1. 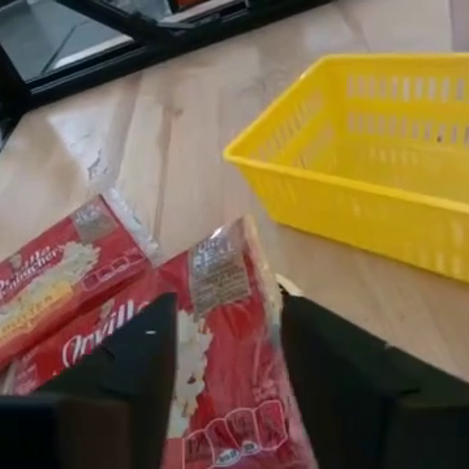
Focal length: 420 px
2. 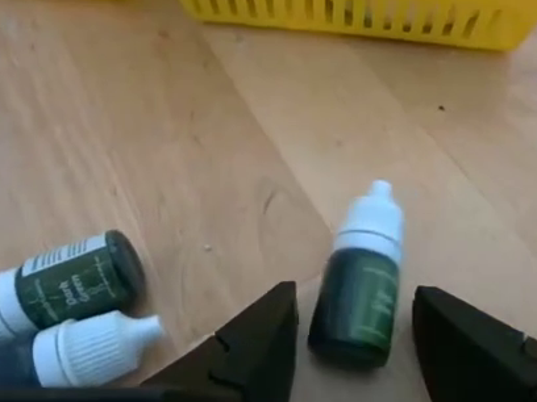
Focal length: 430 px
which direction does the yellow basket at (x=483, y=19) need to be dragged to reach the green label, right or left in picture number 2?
Left.
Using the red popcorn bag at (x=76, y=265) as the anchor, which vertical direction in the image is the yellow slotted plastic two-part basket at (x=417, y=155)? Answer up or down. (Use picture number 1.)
Up.
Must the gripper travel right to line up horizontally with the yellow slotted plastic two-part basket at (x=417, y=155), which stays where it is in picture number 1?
Yes.
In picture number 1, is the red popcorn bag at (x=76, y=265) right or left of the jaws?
Left.
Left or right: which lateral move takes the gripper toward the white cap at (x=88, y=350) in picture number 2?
Left.
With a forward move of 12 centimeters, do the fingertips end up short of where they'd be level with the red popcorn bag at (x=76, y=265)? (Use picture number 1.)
Yes.
